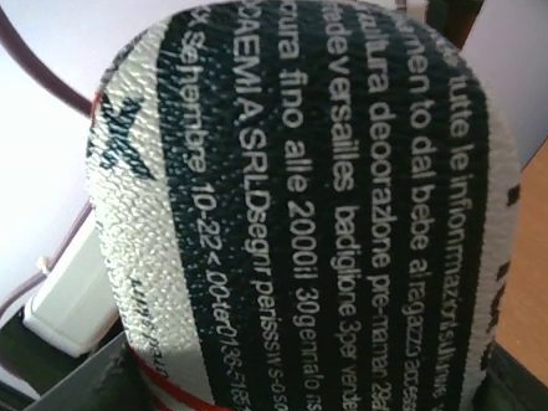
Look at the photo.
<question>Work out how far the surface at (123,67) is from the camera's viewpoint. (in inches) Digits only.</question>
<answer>2.3</answer>
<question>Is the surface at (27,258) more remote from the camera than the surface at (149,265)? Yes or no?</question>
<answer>Yes</answer>
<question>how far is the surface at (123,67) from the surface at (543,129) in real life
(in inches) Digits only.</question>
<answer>31.2</answer>
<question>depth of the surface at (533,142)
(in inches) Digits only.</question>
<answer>28.4</answer>
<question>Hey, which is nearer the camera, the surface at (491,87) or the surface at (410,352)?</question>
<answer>surface at (410,352)</answer>
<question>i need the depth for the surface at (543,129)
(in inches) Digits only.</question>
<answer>28.2</answer>
